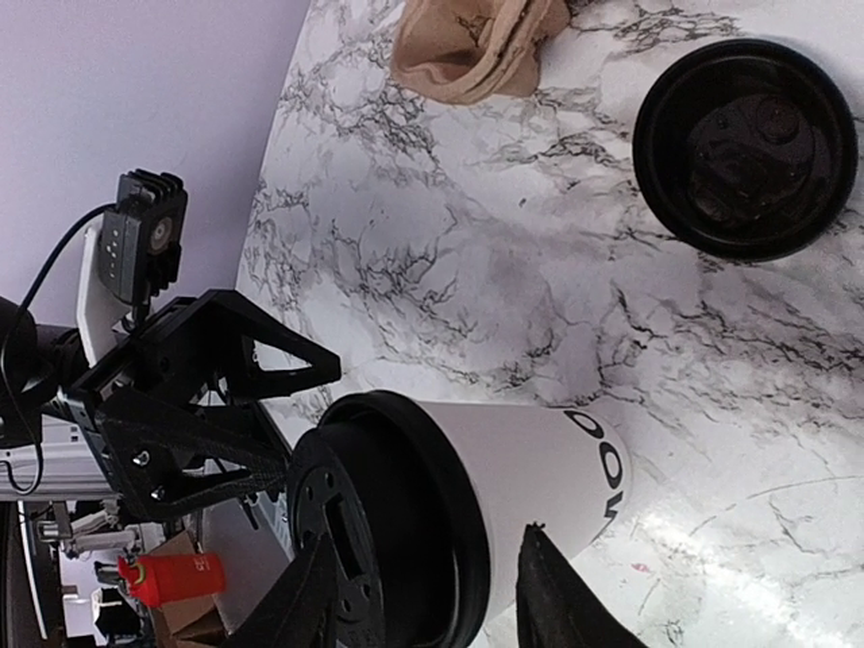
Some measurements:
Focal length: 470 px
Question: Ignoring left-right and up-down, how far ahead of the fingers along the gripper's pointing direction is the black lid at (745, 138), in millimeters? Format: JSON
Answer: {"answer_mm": 100}

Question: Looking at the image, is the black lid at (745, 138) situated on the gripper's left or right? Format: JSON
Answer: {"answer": "right"}

